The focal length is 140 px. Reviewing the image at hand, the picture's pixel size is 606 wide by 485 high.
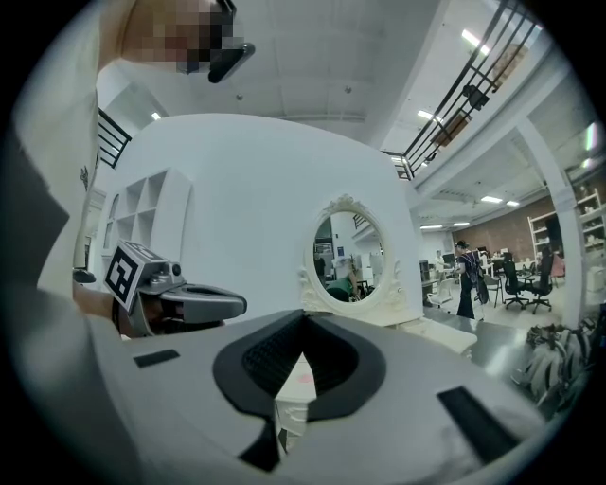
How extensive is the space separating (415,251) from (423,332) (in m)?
0.540

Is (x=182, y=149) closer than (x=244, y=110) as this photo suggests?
Yes

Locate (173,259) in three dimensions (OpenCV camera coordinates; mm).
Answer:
(-919, 147, 807)

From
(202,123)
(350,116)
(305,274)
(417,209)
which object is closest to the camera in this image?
(305,274)

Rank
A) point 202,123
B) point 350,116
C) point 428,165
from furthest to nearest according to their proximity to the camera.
point 350,116, point 428,165, point 202,123

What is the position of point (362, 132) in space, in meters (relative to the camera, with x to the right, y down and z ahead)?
(2.166, -3.918, 4.354)

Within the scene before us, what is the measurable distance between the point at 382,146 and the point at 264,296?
5.601 meters

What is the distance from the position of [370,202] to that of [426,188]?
2685 millimetres

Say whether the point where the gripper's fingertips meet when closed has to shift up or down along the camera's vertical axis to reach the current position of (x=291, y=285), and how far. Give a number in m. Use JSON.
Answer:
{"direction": "down", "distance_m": 0.231}

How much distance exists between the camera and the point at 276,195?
95.1 centimetres

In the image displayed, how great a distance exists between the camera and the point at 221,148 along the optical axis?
1.067 metres

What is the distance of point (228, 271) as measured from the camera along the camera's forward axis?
2.810 ft

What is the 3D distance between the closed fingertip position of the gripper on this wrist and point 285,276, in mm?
766

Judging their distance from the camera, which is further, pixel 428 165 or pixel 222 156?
pixel 428 165

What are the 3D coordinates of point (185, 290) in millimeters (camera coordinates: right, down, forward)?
(-165, 73, 160)

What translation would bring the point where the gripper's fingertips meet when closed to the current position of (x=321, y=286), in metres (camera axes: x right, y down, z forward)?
(0.109, 0.219, 0.673)

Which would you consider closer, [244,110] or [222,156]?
[222,156]

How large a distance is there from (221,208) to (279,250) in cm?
54.0

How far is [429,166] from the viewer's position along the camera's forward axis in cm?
208.1

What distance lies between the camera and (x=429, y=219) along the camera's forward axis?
3.560 metres

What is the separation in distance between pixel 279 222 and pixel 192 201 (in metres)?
0.765

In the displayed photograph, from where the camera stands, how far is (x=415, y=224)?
12.253 feet

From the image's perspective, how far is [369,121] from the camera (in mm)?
3772

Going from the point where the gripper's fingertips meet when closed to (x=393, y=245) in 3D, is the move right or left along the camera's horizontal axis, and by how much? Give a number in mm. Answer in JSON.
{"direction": "right", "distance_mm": 580}

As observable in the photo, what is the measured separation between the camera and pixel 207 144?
109.0 centimetres

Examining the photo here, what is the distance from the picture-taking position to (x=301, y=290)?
0.827 metres

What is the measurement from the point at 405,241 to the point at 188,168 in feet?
6.214
